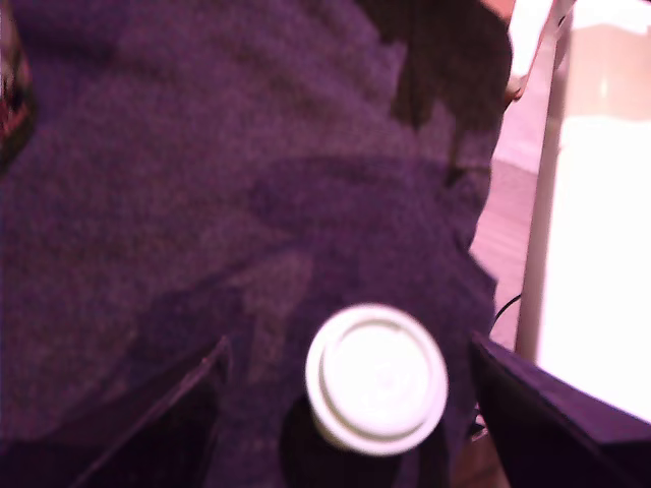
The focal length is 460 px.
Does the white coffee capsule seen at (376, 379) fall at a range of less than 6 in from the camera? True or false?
true
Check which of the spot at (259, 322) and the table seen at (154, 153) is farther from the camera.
table seen at (154, 153)
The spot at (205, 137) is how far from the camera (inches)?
7.5
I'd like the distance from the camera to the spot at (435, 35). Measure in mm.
241
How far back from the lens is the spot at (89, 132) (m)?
0.182
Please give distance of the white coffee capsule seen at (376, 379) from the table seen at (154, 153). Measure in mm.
129
